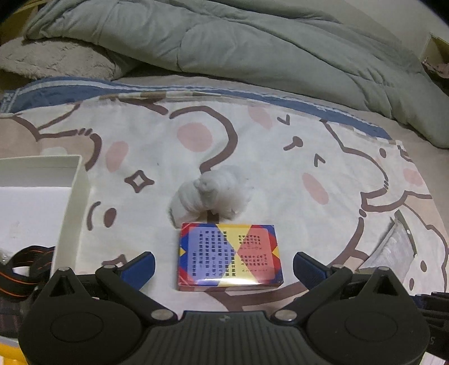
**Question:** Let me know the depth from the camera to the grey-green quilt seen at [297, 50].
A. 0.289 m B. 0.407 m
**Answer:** B

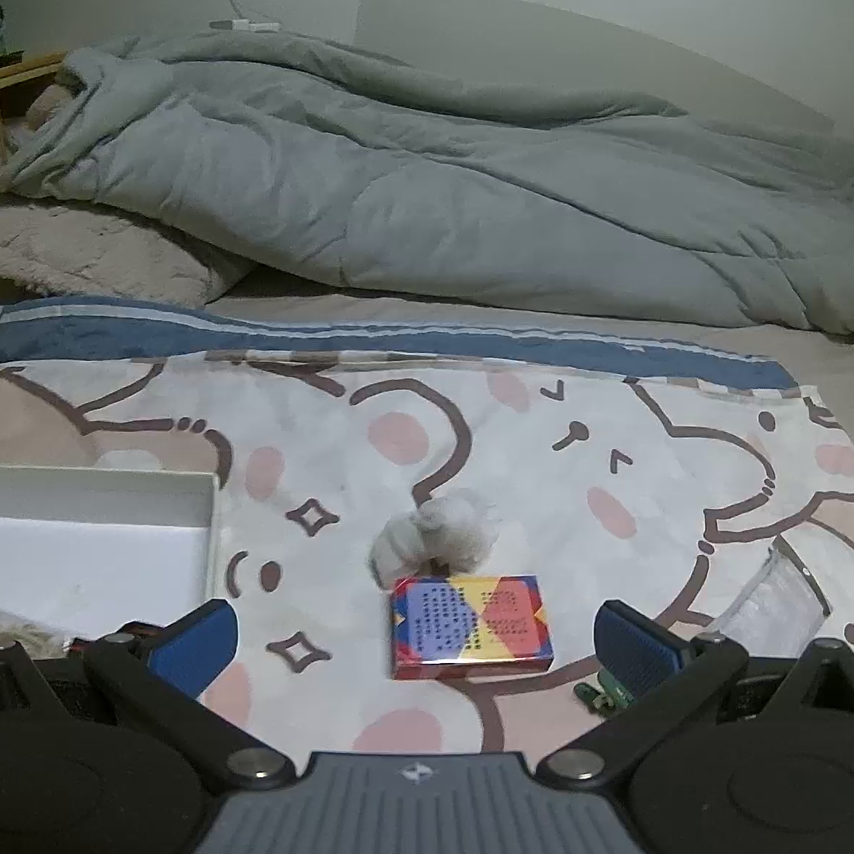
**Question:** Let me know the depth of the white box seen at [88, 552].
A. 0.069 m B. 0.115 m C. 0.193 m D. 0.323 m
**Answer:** D

